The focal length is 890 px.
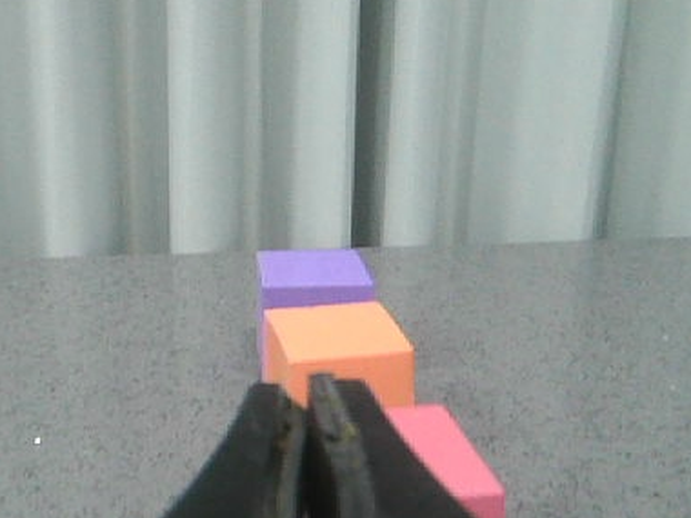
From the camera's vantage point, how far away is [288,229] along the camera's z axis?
0.745 m

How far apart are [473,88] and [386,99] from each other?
80 mm

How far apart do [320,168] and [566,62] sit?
215 mm

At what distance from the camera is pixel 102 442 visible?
43.3 centimetres

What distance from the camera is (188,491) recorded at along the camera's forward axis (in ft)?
0.291

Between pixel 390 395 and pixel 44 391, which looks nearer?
pixel 390 395

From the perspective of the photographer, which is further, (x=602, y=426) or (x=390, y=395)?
(x=602, y=426)

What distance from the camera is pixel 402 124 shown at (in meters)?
0.717

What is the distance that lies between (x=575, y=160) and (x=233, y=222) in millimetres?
289

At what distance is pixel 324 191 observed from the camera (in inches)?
28.40

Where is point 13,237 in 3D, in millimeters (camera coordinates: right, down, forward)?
(-266, -17, 705)

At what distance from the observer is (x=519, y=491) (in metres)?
0.411

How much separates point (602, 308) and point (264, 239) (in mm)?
282

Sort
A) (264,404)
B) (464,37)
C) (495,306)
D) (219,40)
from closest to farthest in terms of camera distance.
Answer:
(264,404) → (495,306) → (219,40) → (464,37)

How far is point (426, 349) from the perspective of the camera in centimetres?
54.8

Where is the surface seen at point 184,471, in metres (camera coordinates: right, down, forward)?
(-0.075, 0.099, 0.413)

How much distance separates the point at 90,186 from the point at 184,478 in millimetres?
342

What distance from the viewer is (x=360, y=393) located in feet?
0.383

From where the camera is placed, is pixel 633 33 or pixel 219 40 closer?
pixel 219 40

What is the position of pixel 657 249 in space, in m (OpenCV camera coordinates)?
(0.256, -0.008, 0.750)

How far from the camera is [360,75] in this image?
71.8 cm

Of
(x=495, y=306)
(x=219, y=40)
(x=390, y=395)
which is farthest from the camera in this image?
(x=219, y=40)

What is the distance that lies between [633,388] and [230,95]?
1.202 ft
